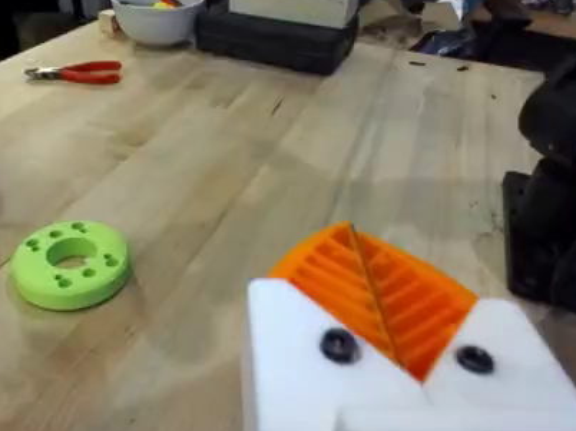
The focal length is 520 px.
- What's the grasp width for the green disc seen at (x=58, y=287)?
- 8.6 cm.
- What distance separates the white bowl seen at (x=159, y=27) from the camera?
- 81.3 cm.
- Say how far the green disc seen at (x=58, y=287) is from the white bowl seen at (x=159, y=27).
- 56.2 cm.
